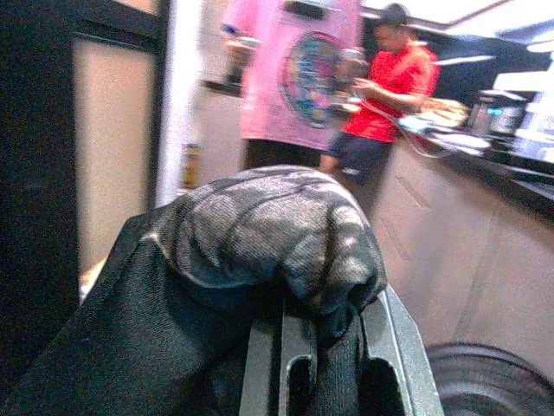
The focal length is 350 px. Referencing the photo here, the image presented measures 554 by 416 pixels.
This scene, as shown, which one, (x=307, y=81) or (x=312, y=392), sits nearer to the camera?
(x=312, y=392)

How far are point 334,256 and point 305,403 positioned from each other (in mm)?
28

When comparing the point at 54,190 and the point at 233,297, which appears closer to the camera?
the point at 233,297

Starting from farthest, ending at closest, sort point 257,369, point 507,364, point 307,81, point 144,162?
1. point 307,81
2. point 144,162
3. point 507,364
4. point 257,369

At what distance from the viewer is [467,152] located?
1053 mm

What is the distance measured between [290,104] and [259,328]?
1.16 metres

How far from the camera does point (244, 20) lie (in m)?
1.10

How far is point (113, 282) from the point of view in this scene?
89 mm

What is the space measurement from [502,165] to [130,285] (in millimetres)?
1026

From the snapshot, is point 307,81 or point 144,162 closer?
point 144,162

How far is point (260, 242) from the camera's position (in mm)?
72

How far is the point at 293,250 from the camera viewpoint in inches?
2.79

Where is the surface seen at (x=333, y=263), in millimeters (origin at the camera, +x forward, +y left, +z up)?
(70, -11, -11)

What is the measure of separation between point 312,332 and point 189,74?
113.0 cm

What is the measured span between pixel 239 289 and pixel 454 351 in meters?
0.61

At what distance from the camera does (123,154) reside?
892 millimetres

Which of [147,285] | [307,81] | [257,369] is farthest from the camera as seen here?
[307,81]

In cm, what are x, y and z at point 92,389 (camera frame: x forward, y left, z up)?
(8.8, 4.7, -4.5)

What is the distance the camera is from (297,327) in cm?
7.1

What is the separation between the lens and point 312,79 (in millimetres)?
1167

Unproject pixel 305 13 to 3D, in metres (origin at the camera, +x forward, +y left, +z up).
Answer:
(1.099, -0.077, 0.611)

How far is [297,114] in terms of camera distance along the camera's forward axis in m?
1.19

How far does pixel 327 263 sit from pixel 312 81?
46.58 inches
